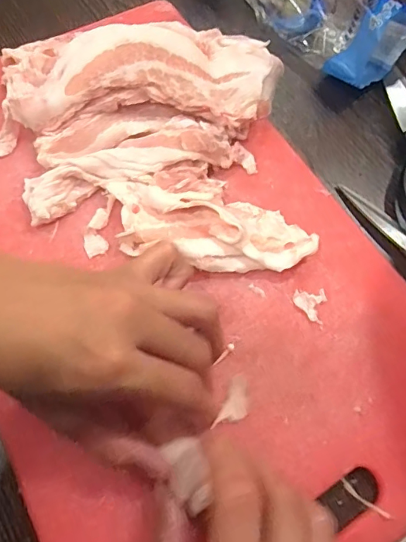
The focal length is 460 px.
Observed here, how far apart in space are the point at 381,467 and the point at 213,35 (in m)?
0.315

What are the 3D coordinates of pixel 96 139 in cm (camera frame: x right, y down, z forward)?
(-8.0, -10.1, 33.0)

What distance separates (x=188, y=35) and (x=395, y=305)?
0.250 metres

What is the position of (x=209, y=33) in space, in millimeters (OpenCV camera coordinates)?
(5, -192, 345)

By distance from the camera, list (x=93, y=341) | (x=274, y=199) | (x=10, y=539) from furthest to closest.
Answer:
(x=274, y=199) > (x=10, y=539) > (x=93, y=341)

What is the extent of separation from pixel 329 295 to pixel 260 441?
10.3cm

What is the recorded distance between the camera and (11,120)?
324 mm

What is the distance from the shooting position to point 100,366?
21.3cm

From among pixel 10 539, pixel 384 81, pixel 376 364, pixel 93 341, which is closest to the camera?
pixel 93 341

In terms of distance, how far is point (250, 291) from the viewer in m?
0.327

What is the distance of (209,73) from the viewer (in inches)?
13.41

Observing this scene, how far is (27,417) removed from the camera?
0.916 ft

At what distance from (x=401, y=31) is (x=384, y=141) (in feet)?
0.350

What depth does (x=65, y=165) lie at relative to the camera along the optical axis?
318mm

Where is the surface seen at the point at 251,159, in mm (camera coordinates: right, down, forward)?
(37, -91, 358)

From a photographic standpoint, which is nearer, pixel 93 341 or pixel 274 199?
pixel 93 341

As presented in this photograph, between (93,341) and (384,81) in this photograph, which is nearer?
(93,341)

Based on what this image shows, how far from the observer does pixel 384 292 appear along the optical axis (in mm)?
335

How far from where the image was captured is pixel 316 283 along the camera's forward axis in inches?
13.05

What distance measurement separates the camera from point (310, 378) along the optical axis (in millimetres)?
313

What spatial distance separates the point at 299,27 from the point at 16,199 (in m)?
0.297

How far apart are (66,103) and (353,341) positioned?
260mm

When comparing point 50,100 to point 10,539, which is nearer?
point 10,539
